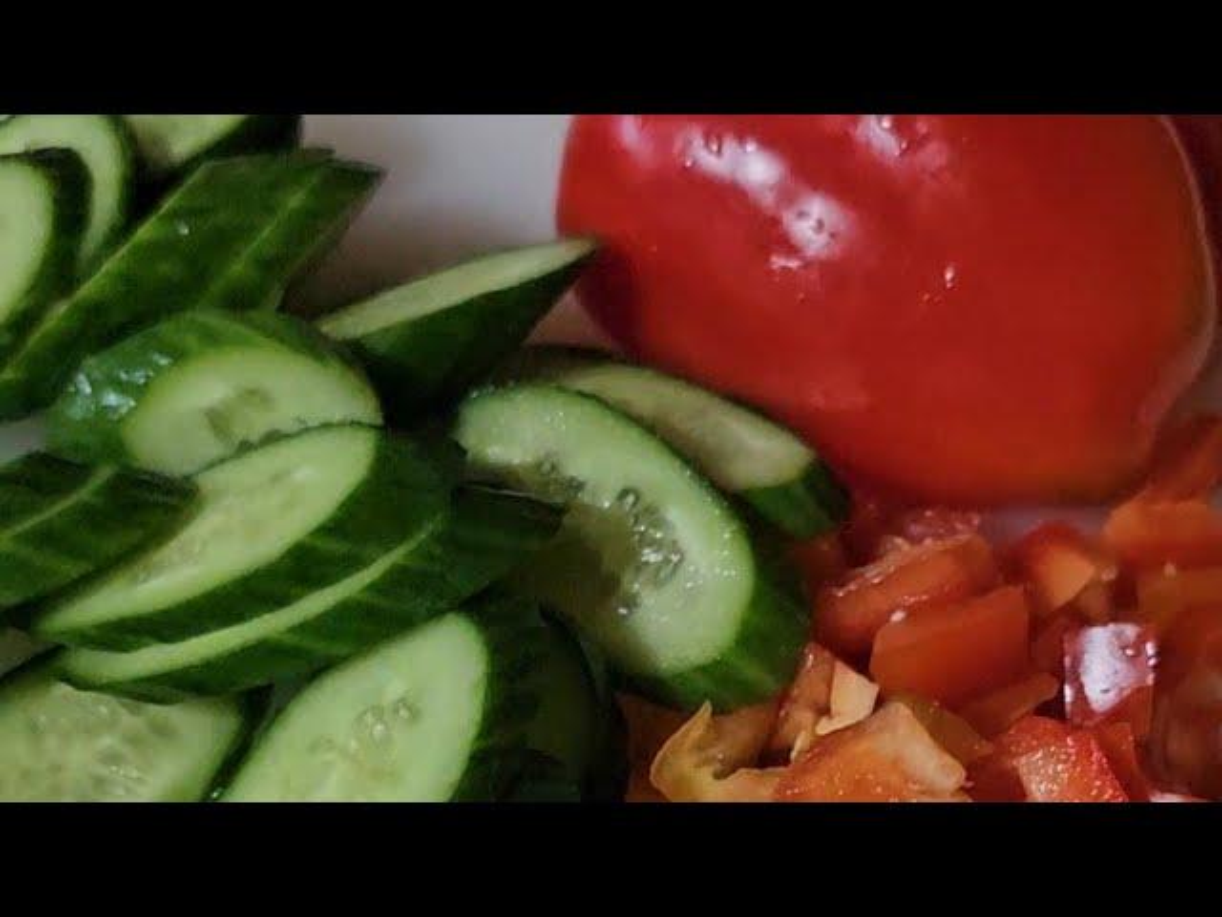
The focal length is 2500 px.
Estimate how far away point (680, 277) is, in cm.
29.8
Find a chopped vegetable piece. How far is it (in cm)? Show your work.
Pixel: (875, 765)
Endpoints: (781, 776), (957, 761)
Apparent span = sqrt((957 - 781)^2 + (776 - 761)^2) = 177 px
True span: about 1.8 cm
Depth = focal length * true span / apparent span = 2500 * 1.8 / 177 = 25.4 cm
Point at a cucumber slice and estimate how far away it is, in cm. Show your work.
Pixel: (337, 610)
Endpoints: (81, 686), (558, 522)
Apparent span = sqrt((558 - 81)^2 + (686 - 522)^2) = 504 px
True span: about 5.1 cm
Depth = focal length * true span / apparent span = 2500 * 5.1 / 504 = 25.3 cm
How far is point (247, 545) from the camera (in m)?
0.25
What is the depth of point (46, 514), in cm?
25.4
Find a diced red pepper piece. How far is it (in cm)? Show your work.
Pixel: (902, 591)
Endpoints: (816, 629), (991, 549)
Apparent span = sqrt((991 - 816)^2 + (629 - 549)^2) = 192 px
True span: about 2.1 cm
Depth = focal length * true span / apparent span = 2500 * 2.1 / 192 = 27.3 cm
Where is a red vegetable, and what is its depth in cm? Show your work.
Pixel: (907, 281)
Endpoints: (558, 213), (1205, 344)
Apparent span = sqrt((1205 - 558)^2 + (344 - 213)^2) = 660 px
True span: about 7.6 cm
Depth = focal length * true span / apparent span = 2500 * 7.6 / 660 = 28.8 cm
